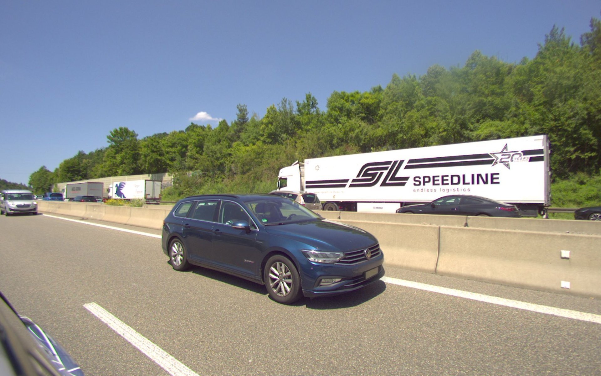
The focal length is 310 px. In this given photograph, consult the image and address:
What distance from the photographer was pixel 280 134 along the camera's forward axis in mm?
58472

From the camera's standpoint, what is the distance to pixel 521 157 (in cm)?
1399

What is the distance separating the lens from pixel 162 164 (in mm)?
70855

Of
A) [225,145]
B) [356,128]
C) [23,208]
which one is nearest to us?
[23,208]

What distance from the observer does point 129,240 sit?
10.0 meters

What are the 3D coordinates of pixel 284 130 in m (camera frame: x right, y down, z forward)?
(-2.11, -10.48, 59.44)

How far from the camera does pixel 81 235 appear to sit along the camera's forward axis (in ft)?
37.9

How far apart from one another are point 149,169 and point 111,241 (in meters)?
67.3

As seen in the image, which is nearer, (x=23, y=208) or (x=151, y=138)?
(x=23, y=208)

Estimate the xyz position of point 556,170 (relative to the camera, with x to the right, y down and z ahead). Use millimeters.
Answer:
(11031, -660, 13213)

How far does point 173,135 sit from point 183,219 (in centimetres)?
8014

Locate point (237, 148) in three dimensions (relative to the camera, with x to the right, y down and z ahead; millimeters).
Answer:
(-11144, -7108, 59140)

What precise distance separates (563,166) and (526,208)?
398cm

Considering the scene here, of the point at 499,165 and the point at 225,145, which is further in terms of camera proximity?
the point at 225,145

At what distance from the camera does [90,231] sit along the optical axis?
12643 mm

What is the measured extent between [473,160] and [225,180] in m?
49.9

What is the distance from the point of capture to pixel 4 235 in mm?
11623

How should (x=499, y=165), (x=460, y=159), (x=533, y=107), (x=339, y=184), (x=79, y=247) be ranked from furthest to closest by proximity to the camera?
(x=533, y=107) → (x=339, y=184) → (x=460, y=159) → (x=499, y=165) → (x=79, y=247)

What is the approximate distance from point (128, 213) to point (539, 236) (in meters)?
15.6

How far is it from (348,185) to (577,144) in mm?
10890

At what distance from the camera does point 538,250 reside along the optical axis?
4623 mm

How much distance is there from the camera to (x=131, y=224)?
14232 mm
